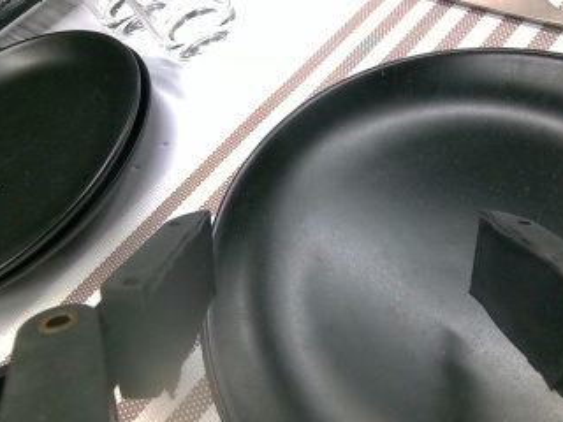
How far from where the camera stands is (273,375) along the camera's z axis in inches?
5.58

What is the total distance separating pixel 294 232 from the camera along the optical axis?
6.94 inches

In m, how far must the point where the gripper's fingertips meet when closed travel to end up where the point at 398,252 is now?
0.060

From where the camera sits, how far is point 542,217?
148 mm

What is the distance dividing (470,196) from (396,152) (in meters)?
0.041

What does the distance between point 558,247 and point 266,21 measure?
268 mm

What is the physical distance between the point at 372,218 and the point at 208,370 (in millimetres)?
92

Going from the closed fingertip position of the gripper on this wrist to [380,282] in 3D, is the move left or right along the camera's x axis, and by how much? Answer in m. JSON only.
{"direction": "right", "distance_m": 0.024}

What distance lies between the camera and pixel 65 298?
210 millimetres

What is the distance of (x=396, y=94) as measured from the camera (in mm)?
190

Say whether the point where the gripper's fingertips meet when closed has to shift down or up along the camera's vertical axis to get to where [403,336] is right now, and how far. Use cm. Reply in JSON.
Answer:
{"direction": "down", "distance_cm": 4.2}

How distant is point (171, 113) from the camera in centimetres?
26.3

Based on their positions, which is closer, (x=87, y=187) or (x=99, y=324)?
(x=99, y=324)

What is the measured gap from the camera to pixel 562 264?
0.227 feet

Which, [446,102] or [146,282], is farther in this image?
[446,102]

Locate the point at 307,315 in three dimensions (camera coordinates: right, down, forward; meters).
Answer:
(0.011, 0.043, 0.157)

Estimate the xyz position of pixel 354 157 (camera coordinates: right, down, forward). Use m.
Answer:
(0.037, -0.027, 0.188)

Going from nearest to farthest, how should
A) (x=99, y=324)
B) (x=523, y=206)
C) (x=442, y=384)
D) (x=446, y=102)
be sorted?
(x=99, y=324)
(x=442, y=384)
(x=523, y=206)
(x=446, y=102)

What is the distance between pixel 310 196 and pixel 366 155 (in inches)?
1.37

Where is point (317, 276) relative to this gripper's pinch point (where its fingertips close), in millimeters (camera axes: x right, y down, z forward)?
(-2, 22, 53)

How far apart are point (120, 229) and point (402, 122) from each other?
0.541ft

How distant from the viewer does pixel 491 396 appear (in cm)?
12.4

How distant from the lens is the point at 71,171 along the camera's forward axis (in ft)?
0.766

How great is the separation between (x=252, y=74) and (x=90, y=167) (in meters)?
0.117

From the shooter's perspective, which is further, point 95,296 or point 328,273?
point 95,296

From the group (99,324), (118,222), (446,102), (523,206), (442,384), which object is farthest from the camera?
(118,222)

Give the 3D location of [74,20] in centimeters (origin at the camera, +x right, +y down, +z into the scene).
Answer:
(-19.6, -18.2, 37.7)
